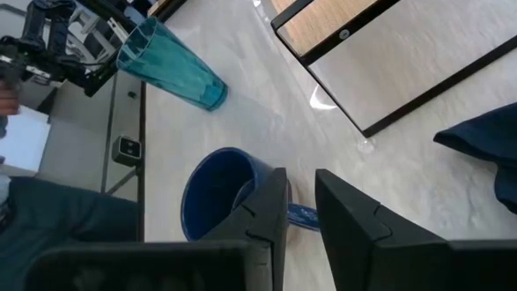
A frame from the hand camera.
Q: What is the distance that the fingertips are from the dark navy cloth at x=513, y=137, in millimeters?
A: 185
